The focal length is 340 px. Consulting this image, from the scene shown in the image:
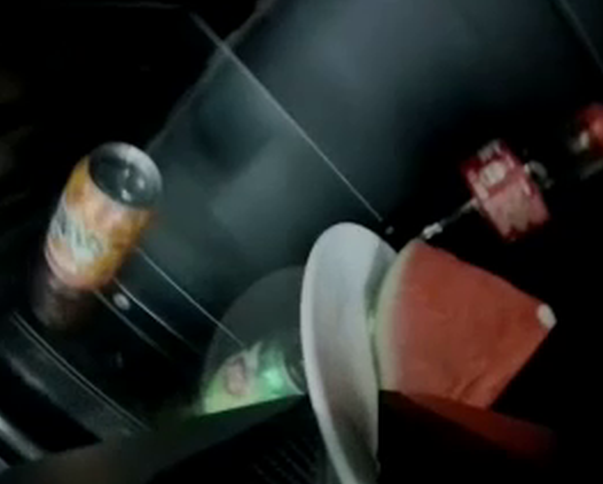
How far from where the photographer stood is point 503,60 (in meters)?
0.211

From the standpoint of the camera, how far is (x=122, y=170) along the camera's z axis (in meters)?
0.220

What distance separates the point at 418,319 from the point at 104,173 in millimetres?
205

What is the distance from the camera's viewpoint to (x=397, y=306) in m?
0.129

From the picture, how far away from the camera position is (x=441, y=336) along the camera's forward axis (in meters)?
0.120

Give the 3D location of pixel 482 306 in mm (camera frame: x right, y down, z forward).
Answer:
(67, 25, 117)

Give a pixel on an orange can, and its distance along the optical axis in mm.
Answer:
(97, 223), 215 mm

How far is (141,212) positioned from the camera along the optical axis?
22.6cm

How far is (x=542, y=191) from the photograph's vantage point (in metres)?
0.159

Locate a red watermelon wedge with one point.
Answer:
(457, 329)

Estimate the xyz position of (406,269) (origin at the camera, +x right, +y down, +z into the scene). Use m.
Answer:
(0.042, 0.011, 0.133)

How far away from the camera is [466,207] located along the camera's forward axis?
0.618 ft

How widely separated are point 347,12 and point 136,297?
0.307m

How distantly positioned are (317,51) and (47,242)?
252 mm

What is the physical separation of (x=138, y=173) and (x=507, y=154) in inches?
9.12

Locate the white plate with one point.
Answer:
(342, 333)

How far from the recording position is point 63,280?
259 millimetres

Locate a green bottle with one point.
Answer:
(241, 379)
